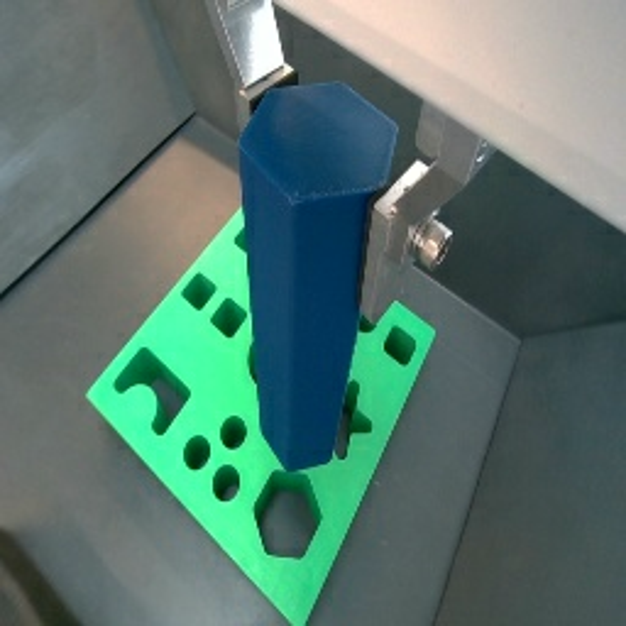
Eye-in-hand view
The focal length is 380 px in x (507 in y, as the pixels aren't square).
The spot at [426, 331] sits 37.1 centimeters from the camera.
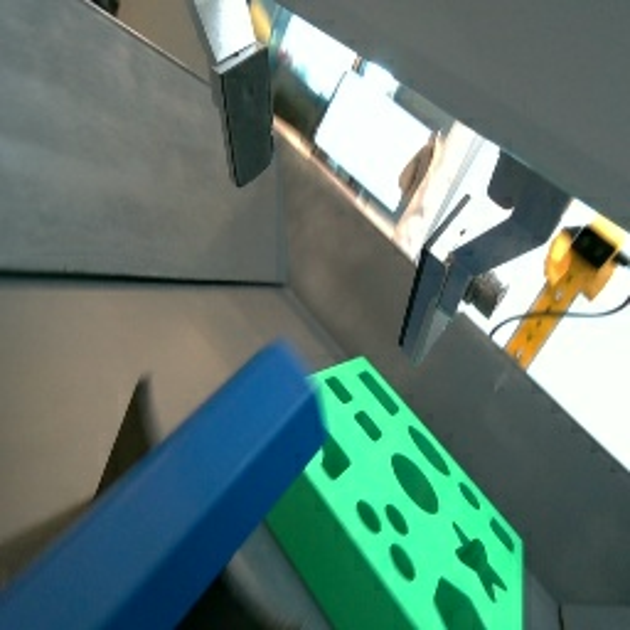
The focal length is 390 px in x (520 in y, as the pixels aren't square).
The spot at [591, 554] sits 45.7 centimeters from the camera.
